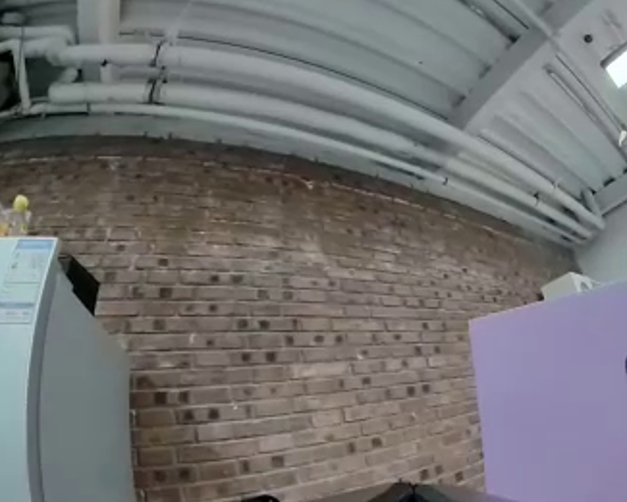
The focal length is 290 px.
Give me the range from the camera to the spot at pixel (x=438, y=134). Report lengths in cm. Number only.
149
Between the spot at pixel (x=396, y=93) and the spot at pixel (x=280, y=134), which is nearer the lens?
spot at pixel (x=280, y=134)
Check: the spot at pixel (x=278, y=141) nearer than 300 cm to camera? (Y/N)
Y
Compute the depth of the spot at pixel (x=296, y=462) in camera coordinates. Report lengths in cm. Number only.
82
